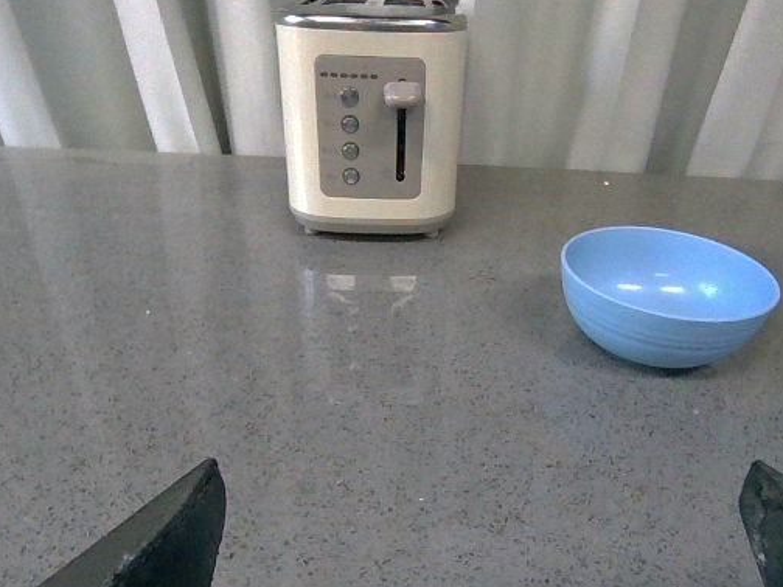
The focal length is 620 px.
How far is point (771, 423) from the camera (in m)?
0.366
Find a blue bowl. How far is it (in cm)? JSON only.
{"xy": [670, 295], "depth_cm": 46.4}
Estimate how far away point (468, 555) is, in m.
0.273
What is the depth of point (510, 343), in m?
0.424
